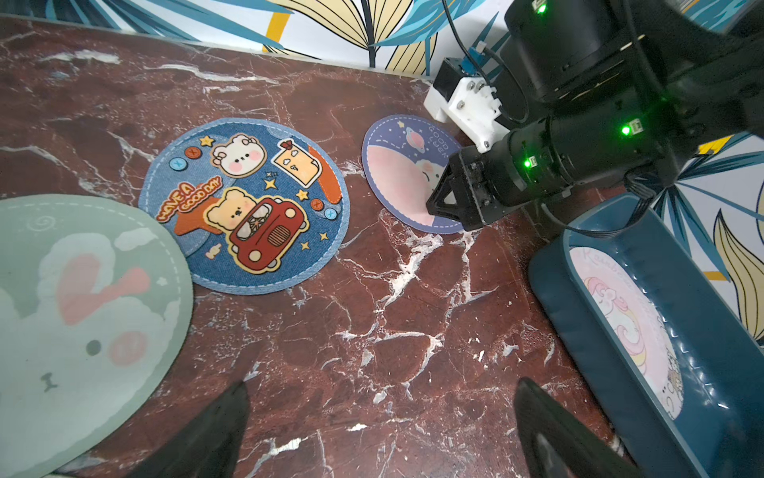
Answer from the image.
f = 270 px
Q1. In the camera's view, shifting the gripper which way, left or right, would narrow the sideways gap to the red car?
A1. Left.

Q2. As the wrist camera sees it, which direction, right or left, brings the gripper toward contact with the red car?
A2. Left.

